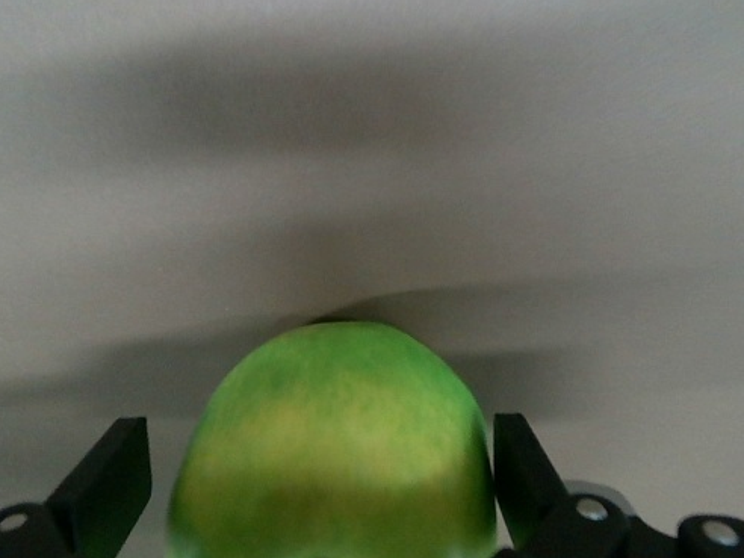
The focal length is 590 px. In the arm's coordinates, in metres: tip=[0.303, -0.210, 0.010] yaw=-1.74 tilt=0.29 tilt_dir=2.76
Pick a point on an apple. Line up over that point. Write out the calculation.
Apple: pixel (334, 445)
Going straight down, the gripper lands at: (328, 385)
Gap right in the picture ≈ 0.007 m
Gap up in the picture ≈ 0.026 m (measured parallel to the ground, though from here the point appears below the landing spot)
Picture right, in the arm's axes = (cos(yaw), sin(yaw)) = (cos(-1.74), sin(-1.74)) = (-0.168, -0.986)
Picture up, in the arm's axes = (-sin(yaw), cos(yaw)) = (0.986, -0.168)
Move = gap right × picture right + gap up × picture up = 0.007 × (-0.168, -0.986) + 0.026 × (0.986, -0.168) = (0.024, -0.011) m
Target = tip + move = (0.303, -0.210) + (0.024, -0.011) = (0.327, -0.221) m
Distance to move = √(0.024² + (-0.011)²) = 0.026 m
Lined up already (within 0.02 m)? 0.026 ≥ 0.02, so no
